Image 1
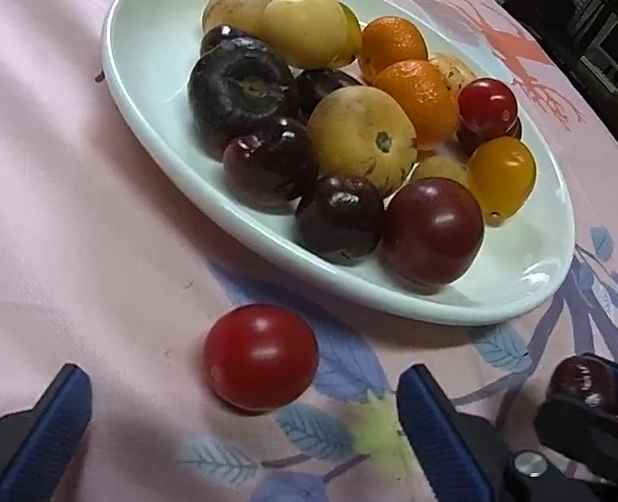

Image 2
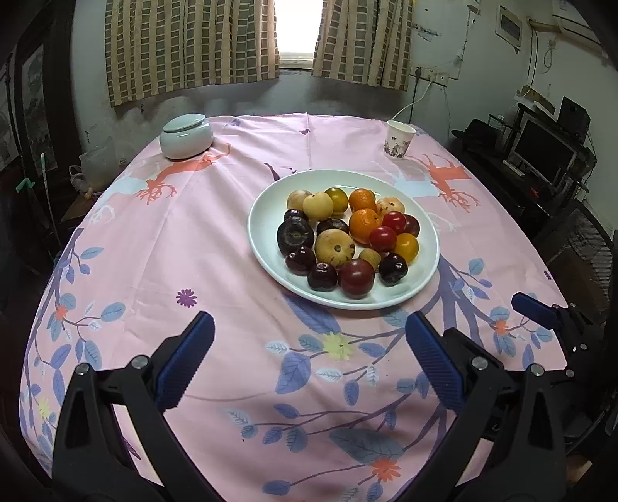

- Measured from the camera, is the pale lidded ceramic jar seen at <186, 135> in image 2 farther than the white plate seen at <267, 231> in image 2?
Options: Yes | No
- Yes
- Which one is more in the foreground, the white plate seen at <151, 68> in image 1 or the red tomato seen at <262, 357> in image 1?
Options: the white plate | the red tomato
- the red tomato
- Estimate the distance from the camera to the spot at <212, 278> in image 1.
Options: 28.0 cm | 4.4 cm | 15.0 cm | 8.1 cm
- 15.0 cm
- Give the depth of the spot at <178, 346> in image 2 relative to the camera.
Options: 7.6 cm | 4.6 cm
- 7.6 cm
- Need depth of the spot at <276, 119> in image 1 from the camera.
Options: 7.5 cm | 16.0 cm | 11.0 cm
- 16.0 cm
